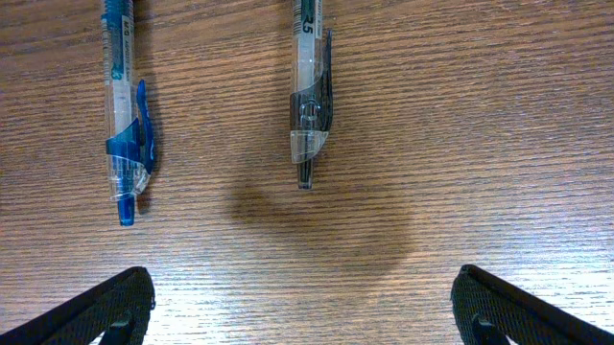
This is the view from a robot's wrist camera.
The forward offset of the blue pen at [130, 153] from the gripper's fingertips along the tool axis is 3.6cm.
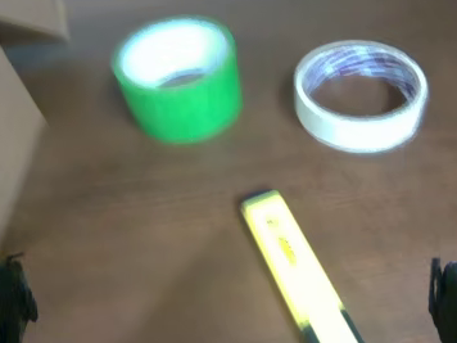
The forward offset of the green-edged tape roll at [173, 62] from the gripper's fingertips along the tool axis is 27.3cm.
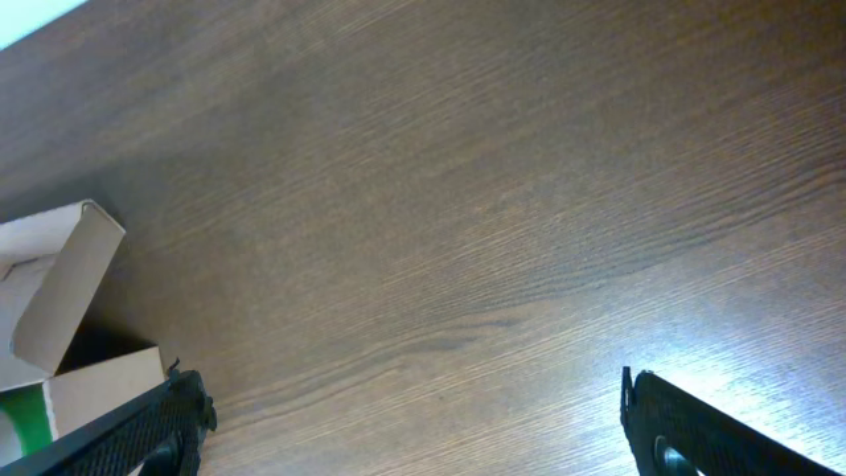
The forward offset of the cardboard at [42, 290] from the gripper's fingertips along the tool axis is 17.6cm.
